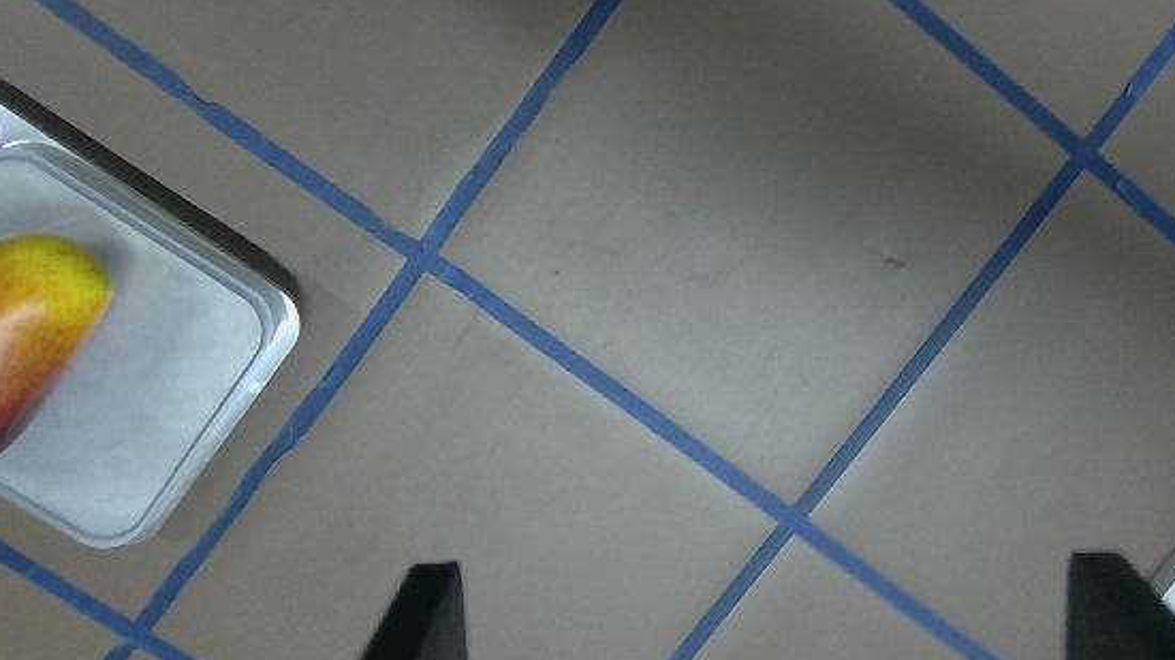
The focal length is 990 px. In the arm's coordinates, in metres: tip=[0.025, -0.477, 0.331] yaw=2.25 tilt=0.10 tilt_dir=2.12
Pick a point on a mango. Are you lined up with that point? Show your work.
Mango: at (50, 289)
Going straight down, the gripper lands at: (643, 254)
Gap right in the image ~ -0.240 m
Gap up in the image ~ 0.007 m, ignoring height (the point only appears below the landing spot because of the viewpoint)
Image right, in the arm's axes = (cos(yaw), sin(yaw)) = (cos(2.25), sin(2.25)) = (-0.628, 0.778)
Image up, in the arm's axes = (-sin(yaw), cos(yaw)) = (-0.778, -0.628)
Move = gap right * image right + gap up * image up = -0.240 * (-0.628, 0.778) + 0.007 * (-0.778, -0.628) = (0.145, -0.191) m
Target = tip + move = (0.025, -0.477) + (0.145, -0.191) = (0.170, -0.668) m
Length of the move = sqrt(0.145**2 + (-0.191)**2) = 0.240 m
Lined up (within 0.02 m)? 0.240 >= 0.02, so no
